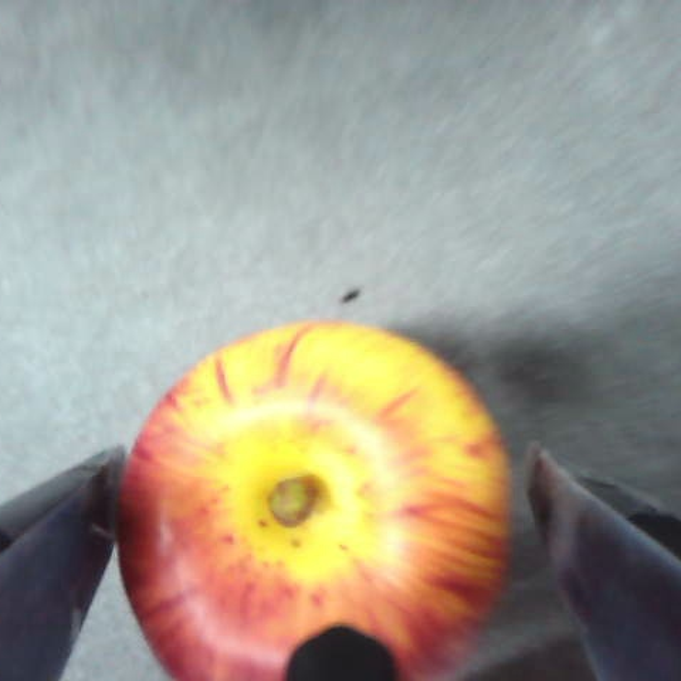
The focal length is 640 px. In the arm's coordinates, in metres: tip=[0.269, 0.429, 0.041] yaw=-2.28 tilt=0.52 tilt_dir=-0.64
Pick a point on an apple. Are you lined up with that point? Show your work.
Apple: pixel (311, 502)
Spot straight below the gripper: (330, 461)
Offset right in the picture ≈ -0.001 m
Offset up in the picture ≈ -0.005 m
Picture right, in the arm's axes = (cos(yaw), sin(yaw)) = (cos(-2.28), sin(-2.28)) = (-0.651, -0.759)
Picture up, in the arm's axes = (-sin(yaw), cos(yaw)) = (0.759, -0.651)
Move = offset right × picture right + offset up × picture up = -0.001 × (-0.651, -0.759) + (-0.005) × (0.759, -0.651) = (-0.003, 0.004) m
New position = tip + move = (0.269, 0.429) + (-0.003, 0.004) = (0.266, 0.433) m
Length of the move = √((-0.003)² + 0.004²) = 0.005 m
Lined up (within 0.02 m)? 0.005 < 0.02, so yes
